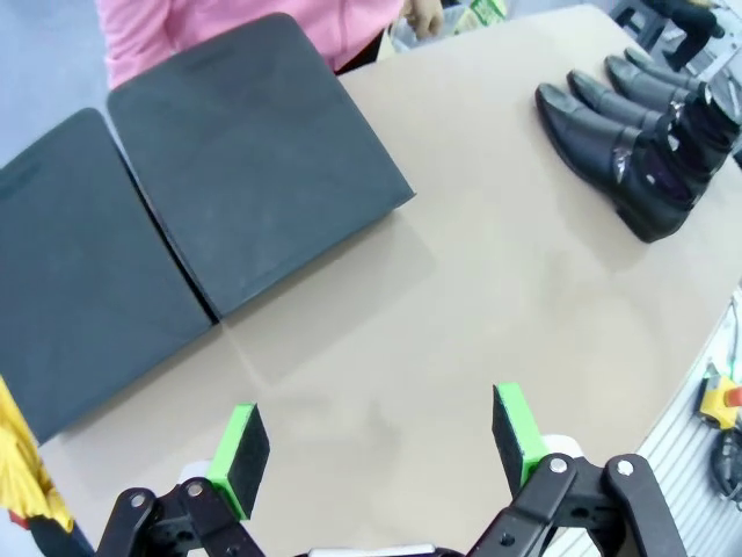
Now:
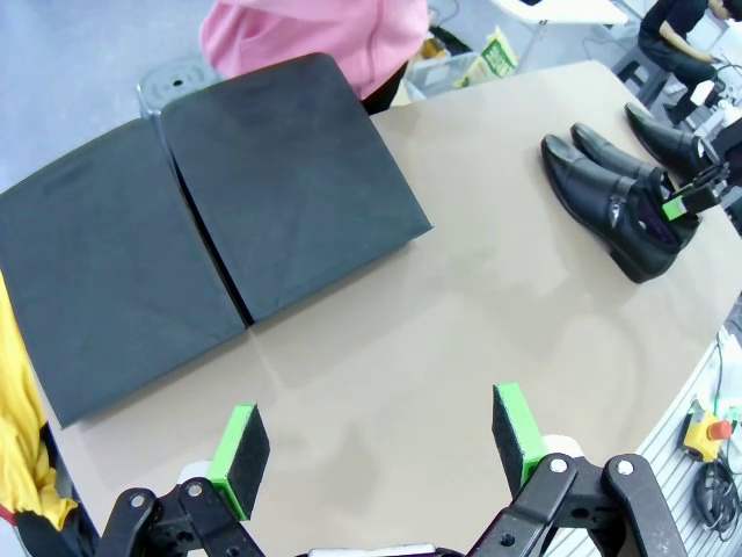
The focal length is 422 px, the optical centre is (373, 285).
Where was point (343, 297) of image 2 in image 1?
[323, 278]
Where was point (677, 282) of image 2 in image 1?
[691, 242]
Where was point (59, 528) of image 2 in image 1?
[69, 530]
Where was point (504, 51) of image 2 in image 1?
[493, 2]
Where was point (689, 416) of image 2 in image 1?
[705, 380]
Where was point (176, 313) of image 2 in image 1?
[139, 315]
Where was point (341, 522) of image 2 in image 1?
[335, 522]
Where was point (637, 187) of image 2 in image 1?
[643, 138]
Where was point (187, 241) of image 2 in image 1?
[144, 236]
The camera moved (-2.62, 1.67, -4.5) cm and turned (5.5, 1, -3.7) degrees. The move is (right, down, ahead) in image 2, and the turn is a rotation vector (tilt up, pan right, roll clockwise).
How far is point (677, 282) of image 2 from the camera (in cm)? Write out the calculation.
Same point in image 1: (691, 242)
Lens distortion: too large to triangulate
Estimated depth ≈ 57.8 cm
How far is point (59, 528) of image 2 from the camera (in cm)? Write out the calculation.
Same point in image 1: (69, 530)
Lens distortion: too large to triangulate
Estimated depth ≈ 61.1 cm
